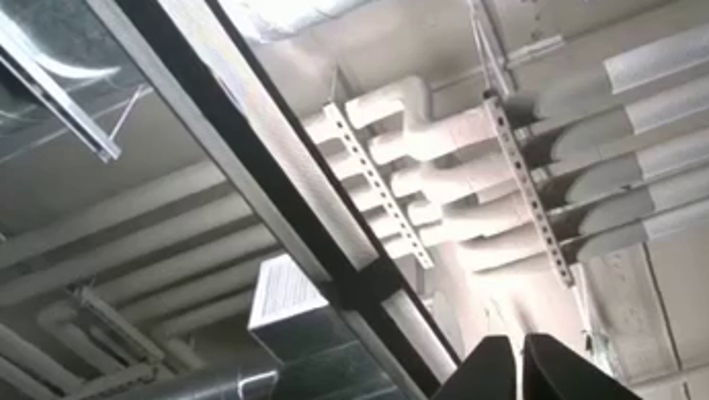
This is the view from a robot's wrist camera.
Query: I'd like to know which is nearer the camera: the spot at pixel column 33, row 222 or the spot at pixel column 357, row 146.
Result: spot at pixel column 357, row 146
Query: depth from camera for the spot at pixel column 169, row 130
Use centimetres.
Result: 232
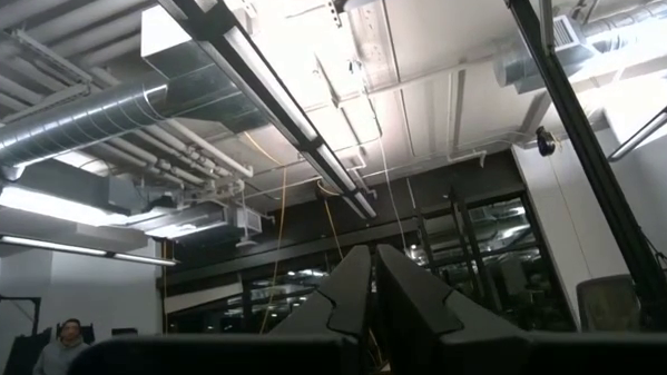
Query: I'd like to know which is nearer the camera: the spot at pixel column 532, row 246 or the spot at pixel column 399, row 268.
Result: spot at pixel column 399, row 268
Query: depth from camera for the spot at pixel column 246, row 268
Use centimetres.
Result: 491
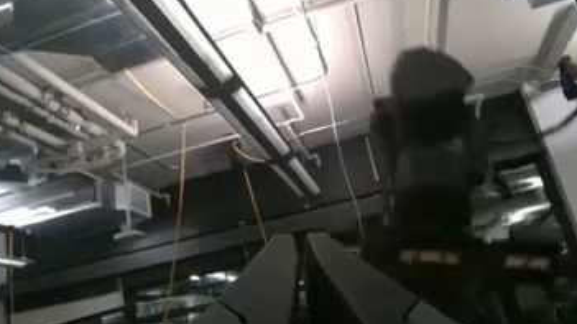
Query: depth from camera for the spot at pixel column 224, row 50
Use centimetres.
Result: 323
